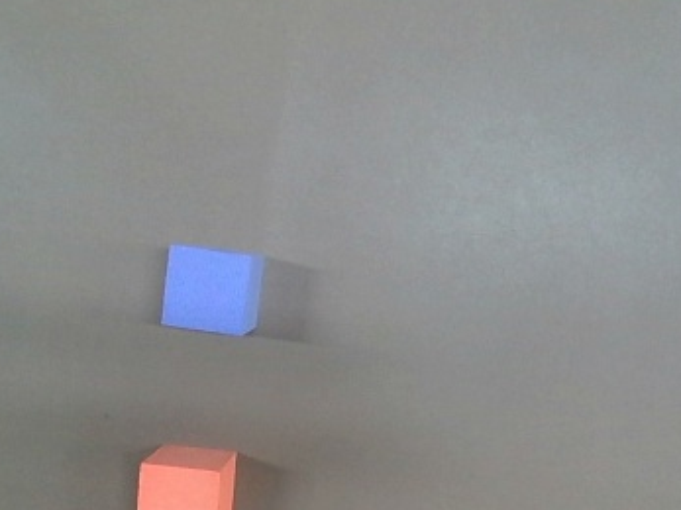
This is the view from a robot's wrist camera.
Q1. How wide is the blue block at pixel x=209, y=285 from the gripper's point of view?
A) 26.3 cm
B) 3.5 cm
C) 13.4 cm
D) 6.8 cm
A1. D

Q2. How far apart, point to point, are the orange block at pixel x=183, y=481 and the blue block at pixel x=209, y=285?
A) 15.3 cm
B) 6.1 cm
C) 9.7 cm
A2. A

Q3. How far off is the blue block at pixel x=209, y=285 from whoever took this picture?
A) 111.5 cm
B) 55.6 cm
C) 223.5 cm
D) 27.7 cm
A3. B

Q4. Camera-to-orange block at pixel x=183, y=481 range?
A) 20.8 cm
B) 34.8 cm
C) 58.3 cm
D) 97.7 cm
A4. C

